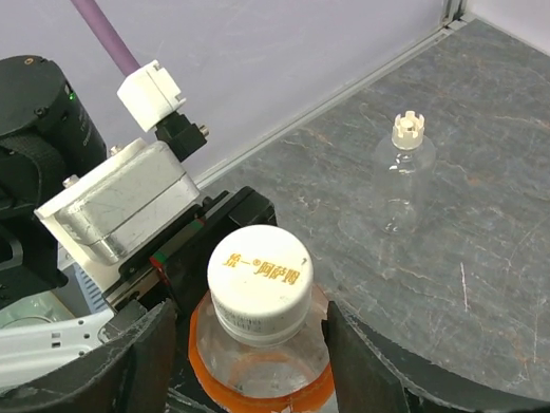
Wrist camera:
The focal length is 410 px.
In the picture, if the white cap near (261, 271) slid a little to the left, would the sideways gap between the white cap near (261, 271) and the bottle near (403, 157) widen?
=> yes
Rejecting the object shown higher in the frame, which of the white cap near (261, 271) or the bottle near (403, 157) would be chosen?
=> the white cap
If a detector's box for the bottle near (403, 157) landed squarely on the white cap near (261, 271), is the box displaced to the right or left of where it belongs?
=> left
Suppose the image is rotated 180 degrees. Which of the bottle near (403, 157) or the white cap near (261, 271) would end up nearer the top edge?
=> the white cap
